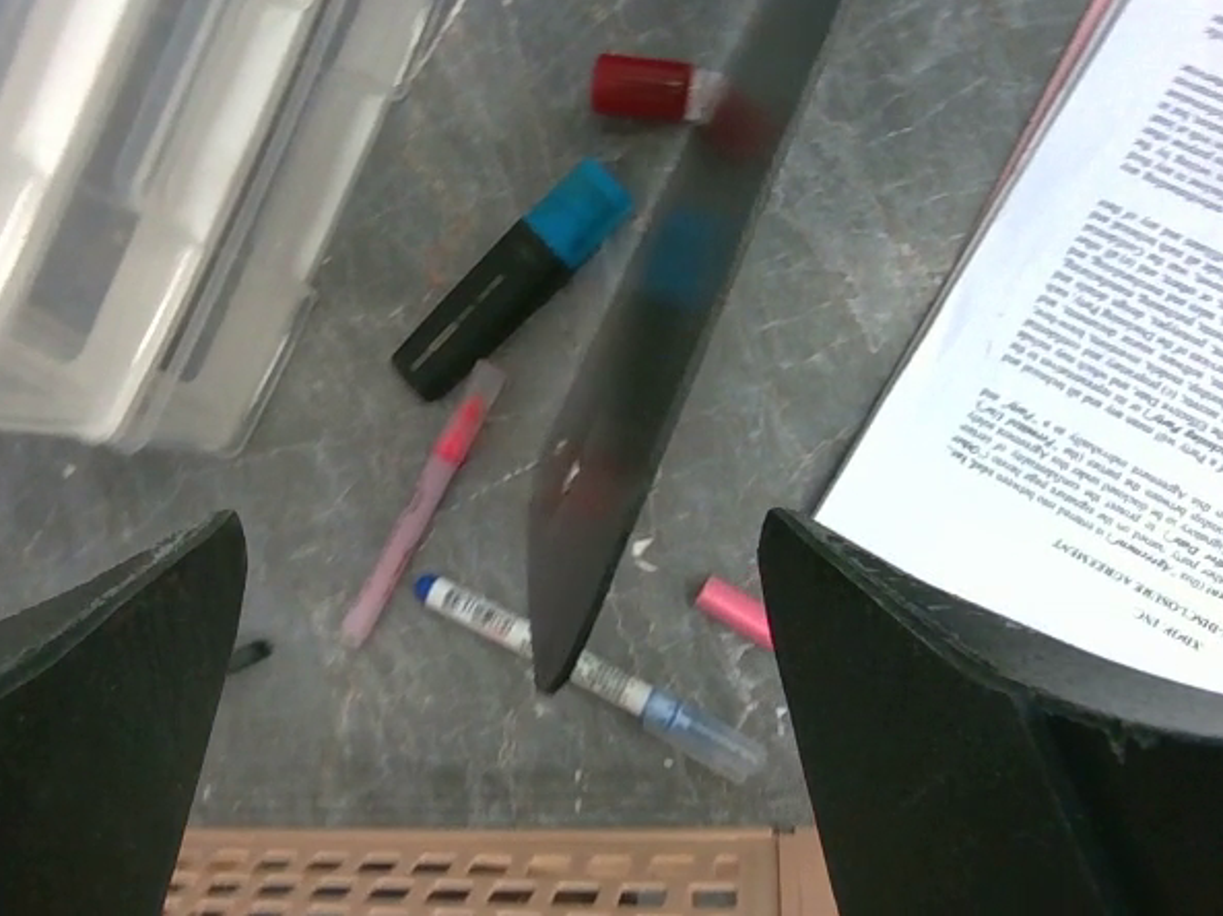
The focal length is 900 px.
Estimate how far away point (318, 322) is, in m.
0.359
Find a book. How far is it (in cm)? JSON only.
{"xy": [1108, 467], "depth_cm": 27.6}
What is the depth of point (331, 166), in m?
0.337
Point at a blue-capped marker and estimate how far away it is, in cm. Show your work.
Position in the image: (551, 244)
Opposite edges: (409, 384), (613, 180)
Size in pixels = sqrt((613 - 409)**2 + (384 - 180)**2) = 288 px
Real size ~ 10.4 cm
Distance = focal length * real size / size in pixels = 900 * 10.4 / 288 = 32.5 cm
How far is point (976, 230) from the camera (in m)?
0.292
